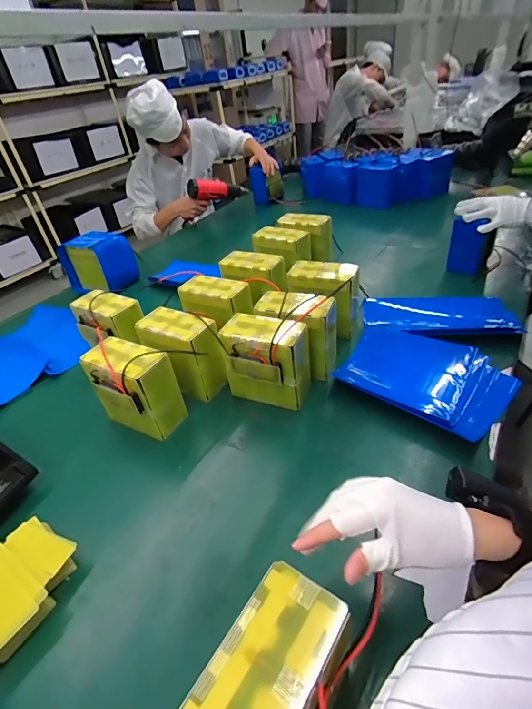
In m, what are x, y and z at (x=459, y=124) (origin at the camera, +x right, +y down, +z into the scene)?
(1.082, -1.281, 2.088)

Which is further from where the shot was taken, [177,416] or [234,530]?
[177,416]

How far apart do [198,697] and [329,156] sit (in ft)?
6.21

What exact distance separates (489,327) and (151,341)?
69.4 cm

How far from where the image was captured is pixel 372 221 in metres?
1.46

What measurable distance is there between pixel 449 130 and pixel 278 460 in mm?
2404

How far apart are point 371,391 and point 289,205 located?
50.32 inches

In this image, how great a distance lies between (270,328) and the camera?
2.113ft

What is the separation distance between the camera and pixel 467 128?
204.2cm

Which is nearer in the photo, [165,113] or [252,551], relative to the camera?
[252,551]

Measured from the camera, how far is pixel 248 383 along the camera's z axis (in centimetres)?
68.3

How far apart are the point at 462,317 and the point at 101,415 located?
0.81 metres

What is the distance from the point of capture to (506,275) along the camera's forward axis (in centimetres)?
94.9

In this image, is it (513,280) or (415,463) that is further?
(513,280)

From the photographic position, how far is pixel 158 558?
497mm

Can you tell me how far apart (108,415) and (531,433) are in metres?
1.57

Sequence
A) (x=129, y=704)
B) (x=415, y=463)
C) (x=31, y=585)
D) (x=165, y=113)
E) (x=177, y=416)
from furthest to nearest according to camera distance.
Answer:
(x=165, y=113) > (x=177, y=416) > (x=415, y=463) > (x=31, y=585) > (x=129, y=704)

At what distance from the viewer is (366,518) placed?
0.33 m

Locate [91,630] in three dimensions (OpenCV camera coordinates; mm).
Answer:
(-204, 324, 439)

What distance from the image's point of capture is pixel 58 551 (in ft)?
1.59

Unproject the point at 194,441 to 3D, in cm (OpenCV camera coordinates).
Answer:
(-12.6, 15.3, 65.8)

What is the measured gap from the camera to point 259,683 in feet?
0.88

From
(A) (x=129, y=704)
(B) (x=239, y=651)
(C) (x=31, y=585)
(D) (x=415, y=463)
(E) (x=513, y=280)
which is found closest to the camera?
(B) (x=239, y=651)
